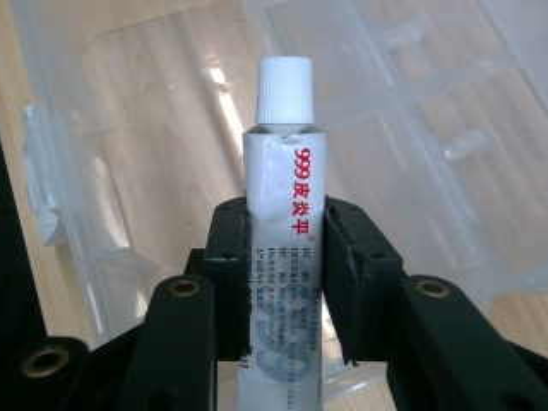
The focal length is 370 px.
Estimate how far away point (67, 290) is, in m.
0.27
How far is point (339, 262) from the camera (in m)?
0.09
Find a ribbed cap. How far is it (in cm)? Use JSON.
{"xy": [285, 72], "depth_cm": 9.6}
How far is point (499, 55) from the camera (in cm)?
33.9
